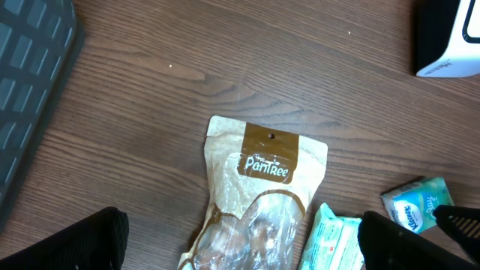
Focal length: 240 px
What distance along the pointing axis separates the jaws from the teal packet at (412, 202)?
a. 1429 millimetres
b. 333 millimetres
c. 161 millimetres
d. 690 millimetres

c.

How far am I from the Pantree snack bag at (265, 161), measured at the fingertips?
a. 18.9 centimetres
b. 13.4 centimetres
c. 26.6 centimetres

a.

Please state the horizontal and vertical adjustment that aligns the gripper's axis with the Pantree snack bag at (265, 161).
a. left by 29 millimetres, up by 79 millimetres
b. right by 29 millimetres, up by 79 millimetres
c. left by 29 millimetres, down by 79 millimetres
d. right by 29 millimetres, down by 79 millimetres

d.

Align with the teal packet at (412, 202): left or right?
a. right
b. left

a.

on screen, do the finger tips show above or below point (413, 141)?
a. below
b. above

a.

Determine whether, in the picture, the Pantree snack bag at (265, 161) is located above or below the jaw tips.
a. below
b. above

b.

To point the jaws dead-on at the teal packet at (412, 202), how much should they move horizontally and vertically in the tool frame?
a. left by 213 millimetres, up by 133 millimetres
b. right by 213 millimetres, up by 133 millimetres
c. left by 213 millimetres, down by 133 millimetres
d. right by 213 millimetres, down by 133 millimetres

d.

